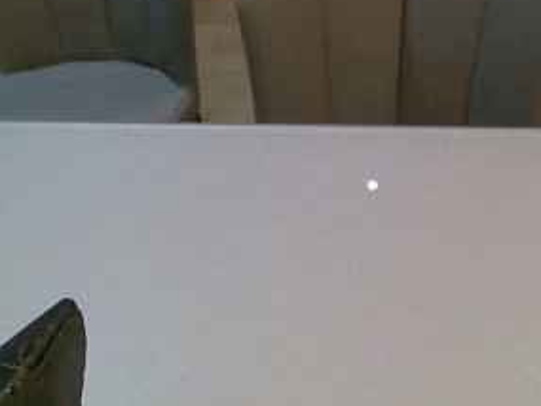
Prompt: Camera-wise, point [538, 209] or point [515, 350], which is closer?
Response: Point [515, 350].

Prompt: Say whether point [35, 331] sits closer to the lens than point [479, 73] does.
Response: Yes.

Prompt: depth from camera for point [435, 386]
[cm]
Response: 53.7cm.

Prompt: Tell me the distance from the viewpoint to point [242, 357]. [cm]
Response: 57.1cm.

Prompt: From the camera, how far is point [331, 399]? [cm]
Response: 53.2cm.

